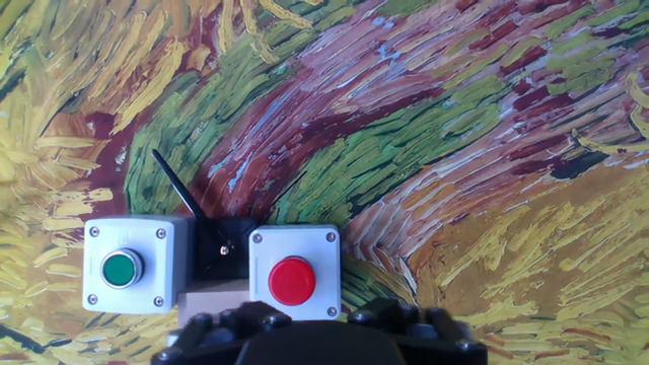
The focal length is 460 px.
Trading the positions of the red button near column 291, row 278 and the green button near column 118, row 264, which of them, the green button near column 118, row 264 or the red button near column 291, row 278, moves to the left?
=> The red button
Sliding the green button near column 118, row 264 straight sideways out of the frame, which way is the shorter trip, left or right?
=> Left
